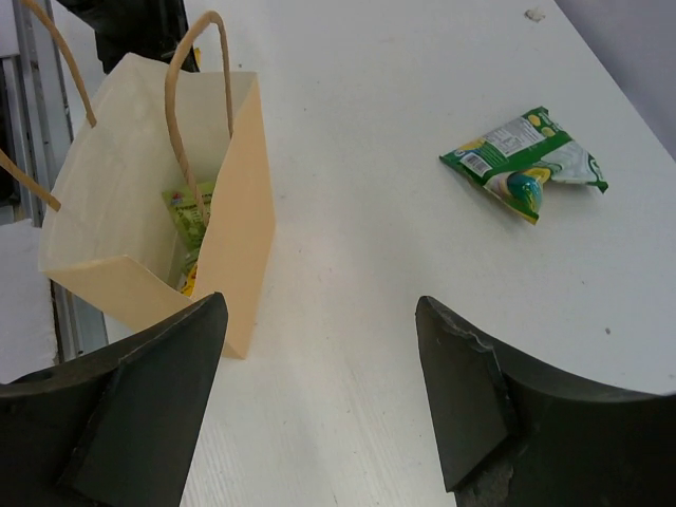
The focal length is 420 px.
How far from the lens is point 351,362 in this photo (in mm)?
398

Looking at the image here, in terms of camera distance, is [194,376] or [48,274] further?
[48,274]

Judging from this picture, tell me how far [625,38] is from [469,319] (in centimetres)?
45.6

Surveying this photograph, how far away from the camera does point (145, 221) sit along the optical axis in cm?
31.9

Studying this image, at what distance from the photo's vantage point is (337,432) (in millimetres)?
374

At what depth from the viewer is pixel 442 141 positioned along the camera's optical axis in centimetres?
50.7

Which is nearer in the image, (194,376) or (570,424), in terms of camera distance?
(570,424)

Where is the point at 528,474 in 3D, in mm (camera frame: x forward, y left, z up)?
(67, -31, -35)

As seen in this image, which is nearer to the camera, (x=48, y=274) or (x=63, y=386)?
(x=63, y=386)

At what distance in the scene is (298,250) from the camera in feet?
1.43

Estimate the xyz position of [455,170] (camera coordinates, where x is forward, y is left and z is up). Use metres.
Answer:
(0.489, -0.139, 0.106)

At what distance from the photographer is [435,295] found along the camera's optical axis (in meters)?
0.43

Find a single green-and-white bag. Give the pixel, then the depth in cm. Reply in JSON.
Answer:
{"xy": [523, 163], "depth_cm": 46.1}

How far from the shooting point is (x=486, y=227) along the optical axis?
467 mm

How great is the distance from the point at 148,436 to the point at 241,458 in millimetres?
306

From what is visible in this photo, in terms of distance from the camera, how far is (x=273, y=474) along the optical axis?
1.170 ft

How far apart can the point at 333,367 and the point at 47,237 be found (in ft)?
0.86

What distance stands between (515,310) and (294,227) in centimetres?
25.0
